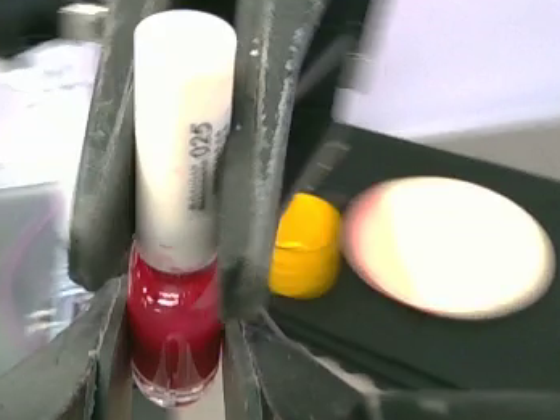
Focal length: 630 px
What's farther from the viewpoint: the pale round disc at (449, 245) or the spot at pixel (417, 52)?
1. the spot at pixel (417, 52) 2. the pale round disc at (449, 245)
1

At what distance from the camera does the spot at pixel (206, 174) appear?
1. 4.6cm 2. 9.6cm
2

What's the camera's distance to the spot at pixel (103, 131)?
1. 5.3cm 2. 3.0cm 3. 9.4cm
3

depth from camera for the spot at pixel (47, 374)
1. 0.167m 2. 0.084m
2

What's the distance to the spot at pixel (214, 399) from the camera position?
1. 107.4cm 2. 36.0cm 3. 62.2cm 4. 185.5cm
3

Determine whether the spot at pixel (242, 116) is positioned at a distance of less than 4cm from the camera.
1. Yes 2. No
2

